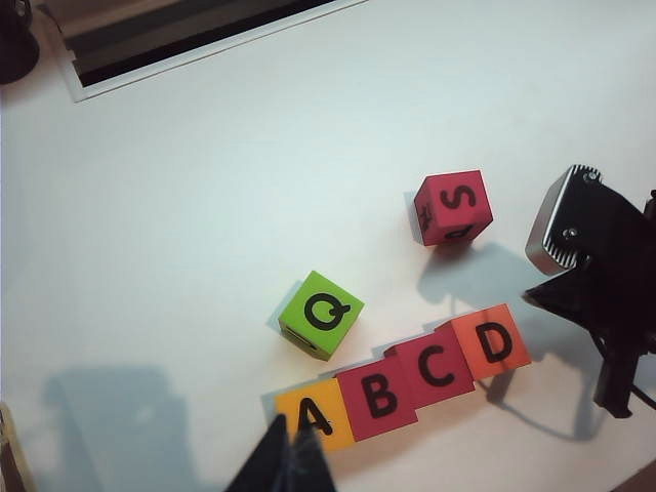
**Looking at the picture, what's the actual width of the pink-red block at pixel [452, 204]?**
Approx. 0.066 m.

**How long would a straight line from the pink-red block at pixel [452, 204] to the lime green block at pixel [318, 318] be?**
Approx. 0.155 m.

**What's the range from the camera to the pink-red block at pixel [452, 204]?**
Approx. 0.409 m.

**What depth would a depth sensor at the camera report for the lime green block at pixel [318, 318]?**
Approx. 0.370 m.

